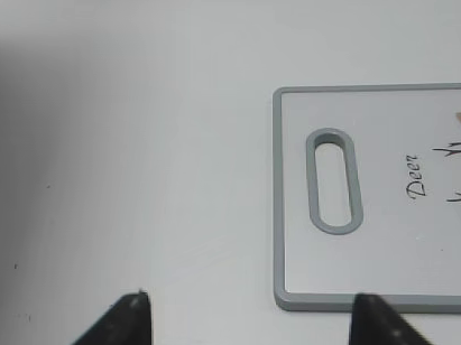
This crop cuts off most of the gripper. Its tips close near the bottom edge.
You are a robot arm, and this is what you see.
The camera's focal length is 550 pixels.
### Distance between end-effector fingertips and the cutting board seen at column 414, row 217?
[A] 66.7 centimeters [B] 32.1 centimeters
[B] 32.1 centimeters

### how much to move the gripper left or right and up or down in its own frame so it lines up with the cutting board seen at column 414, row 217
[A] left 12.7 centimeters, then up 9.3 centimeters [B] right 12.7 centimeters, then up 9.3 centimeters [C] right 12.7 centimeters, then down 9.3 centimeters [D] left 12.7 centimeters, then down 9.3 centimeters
[C] right 12.7 centimeters, then down 9.3 centimeters

